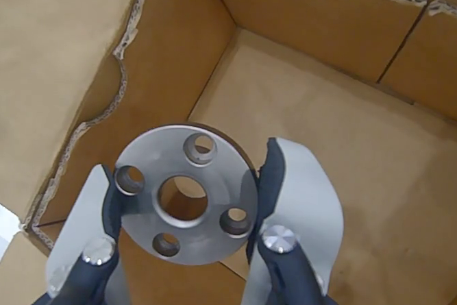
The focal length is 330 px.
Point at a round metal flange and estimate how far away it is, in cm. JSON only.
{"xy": [166, 153], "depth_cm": 11.0}
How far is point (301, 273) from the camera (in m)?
0.073
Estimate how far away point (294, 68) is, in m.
0.312
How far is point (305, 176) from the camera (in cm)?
8.9
